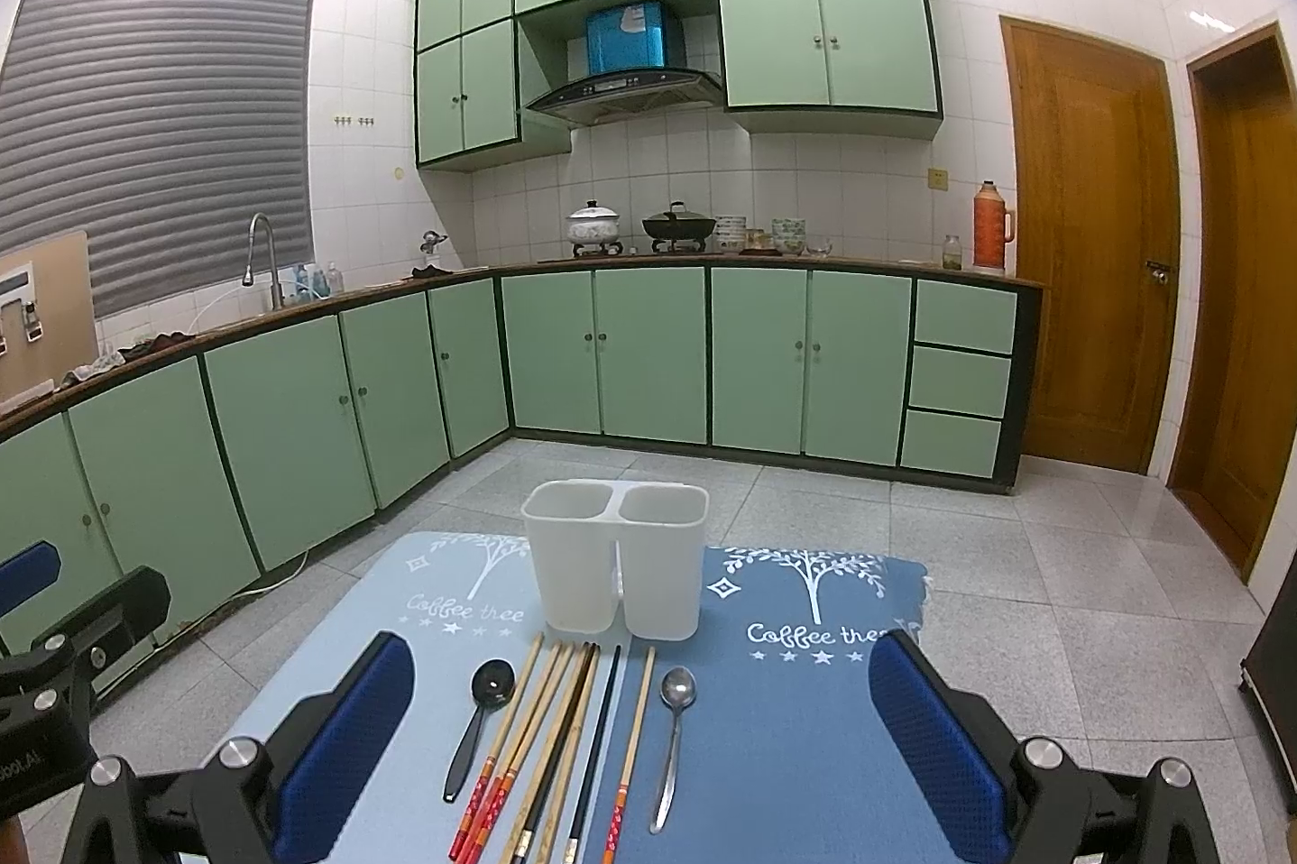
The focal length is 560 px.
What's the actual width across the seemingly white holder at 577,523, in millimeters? Roughly 142 millimeters.
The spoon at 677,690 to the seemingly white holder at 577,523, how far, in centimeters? Roughly 15.4 centimeters.
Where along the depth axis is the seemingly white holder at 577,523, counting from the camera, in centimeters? Roughly 43.7 centimeters.
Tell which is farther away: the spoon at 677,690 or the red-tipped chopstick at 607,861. The spoon.
